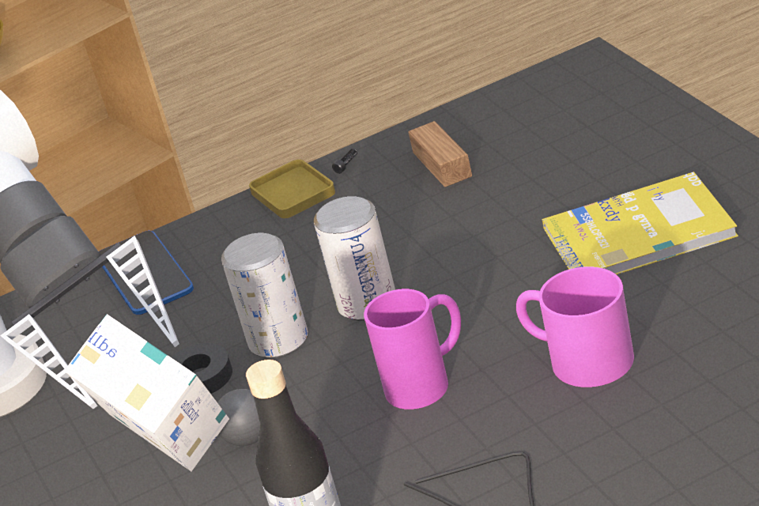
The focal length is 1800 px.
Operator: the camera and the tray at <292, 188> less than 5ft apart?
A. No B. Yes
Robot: A. No
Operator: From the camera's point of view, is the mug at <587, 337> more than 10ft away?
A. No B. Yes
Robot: A. No
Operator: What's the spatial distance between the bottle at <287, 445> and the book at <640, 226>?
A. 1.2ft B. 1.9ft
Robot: B. 1.9ft
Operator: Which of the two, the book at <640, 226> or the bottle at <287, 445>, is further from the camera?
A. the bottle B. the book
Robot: B. the book
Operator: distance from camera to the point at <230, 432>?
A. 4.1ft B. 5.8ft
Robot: B. 5.8ft
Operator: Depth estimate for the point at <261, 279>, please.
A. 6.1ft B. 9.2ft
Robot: A. 6.1ft
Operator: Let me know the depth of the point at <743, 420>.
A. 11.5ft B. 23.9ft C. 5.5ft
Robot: C. 5.5ft
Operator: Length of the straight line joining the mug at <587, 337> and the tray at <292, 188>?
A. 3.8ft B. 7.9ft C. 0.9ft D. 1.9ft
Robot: D. 1.9ft
